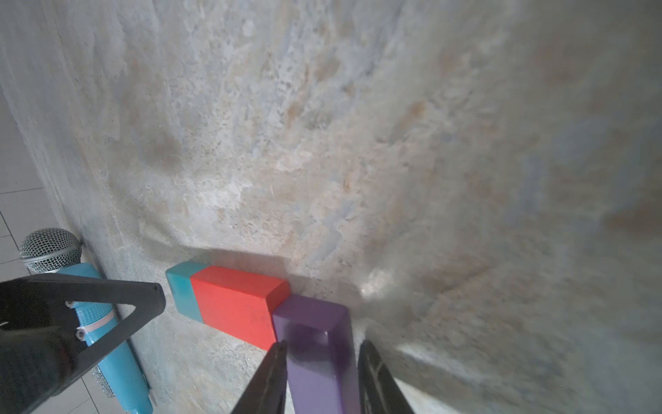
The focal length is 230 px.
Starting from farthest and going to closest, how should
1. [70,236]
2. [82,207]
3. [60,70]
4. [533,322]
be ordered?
[70,236] > [82,207] > [60,70] > [533,322]

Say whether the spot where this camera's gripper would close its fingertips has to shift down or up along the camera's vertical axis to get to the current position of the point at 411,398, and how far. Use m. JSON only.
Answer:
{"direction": "down", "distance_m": 0.018}

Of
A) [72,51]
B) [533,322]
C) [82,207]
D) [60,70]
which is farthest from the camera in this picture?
[82,207]

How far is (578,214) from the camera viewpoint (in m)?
0.053

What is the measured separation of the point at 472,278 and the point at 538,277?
14mm

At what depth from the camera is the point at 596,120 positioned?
4.8 centimetres

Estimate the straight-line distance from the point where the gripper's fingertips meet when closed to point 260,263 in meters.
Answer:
0.050

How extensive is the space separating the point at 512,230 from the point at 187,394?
33.3 cm

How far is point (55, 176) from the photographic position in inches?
11.86

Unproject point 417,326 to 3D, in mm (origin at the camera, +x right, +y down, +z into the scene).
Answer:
(34, 37, 83)

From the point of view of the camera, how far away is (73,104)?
19.6 centimetres

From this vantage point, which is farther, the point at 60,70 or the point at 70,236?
the point at 70,236

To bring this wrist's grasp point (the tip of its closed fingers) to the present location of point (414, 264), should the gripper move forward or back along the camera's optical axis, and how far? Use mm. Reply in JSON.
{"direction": "back", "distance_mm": 18}

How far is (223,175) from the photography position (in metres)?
0.117

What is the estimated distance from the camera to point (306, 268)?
0.341ft

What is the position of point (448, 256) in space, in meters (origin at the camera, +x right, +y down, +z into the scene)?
(0.038, 0.011, 0.071)

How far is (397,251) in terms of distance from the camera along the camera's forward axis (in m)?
0.079

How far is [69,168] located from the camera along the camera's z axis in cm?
25.5

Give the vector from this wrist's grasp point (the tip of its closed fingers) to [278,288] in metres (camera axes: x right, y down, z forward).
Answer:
(-0.020, -0.020, 0.009)

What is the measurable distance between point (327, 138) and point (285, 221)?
3.9cm

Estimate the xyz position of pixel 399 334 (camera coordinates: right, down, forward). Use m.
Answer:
(0.029, 0.041, 0.088)

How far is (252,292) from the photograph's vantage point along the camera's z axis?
103 mm

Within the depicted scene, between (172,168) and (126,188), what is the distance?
0.081 metres

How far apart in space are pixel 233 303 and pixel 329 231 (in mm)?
58

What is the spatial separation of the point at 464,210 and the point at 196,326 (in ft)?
0.683

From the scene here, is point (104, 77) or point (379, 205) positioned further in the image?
point (104, 77)

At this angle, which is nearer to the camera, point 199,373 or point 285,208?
point 285,208
